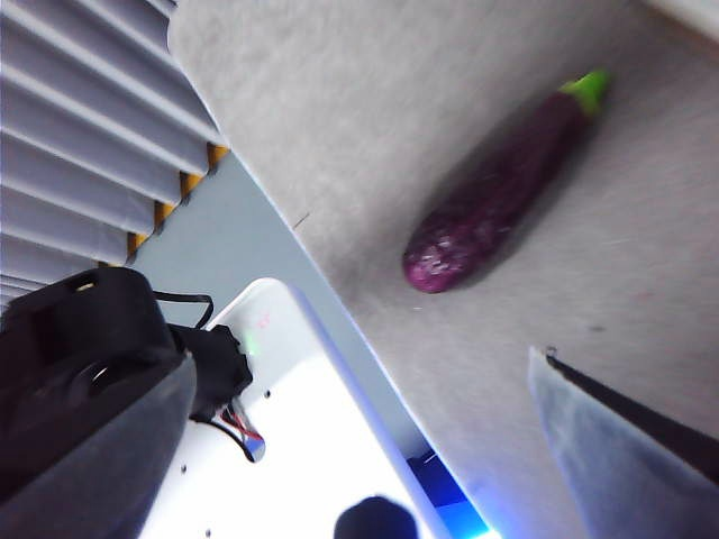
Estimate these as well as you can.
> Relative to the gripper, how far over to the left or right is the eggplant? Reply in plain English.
The left/right displacement of the eggplant relative to the tool tip is 7 centimetres to the right.
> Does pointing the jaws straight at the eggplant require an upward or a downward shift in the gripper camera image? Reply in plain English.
In the camera picture, the jaws need to travel toward the eggplant by going up.
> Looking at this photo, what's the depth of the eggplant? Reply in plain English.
The scene depth at the eggplant is 29 centimetres.
